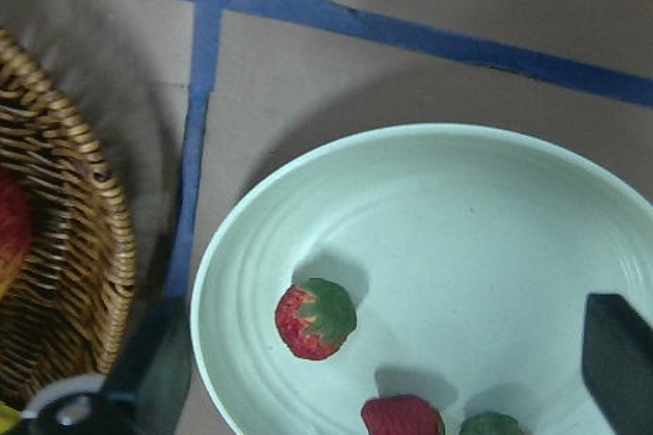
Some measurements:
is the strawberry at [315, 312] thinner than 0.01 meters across no
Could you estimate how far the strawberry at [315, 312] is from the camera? 0.249 meters
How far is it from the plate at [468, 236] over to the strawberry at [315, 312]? 0.065 meters
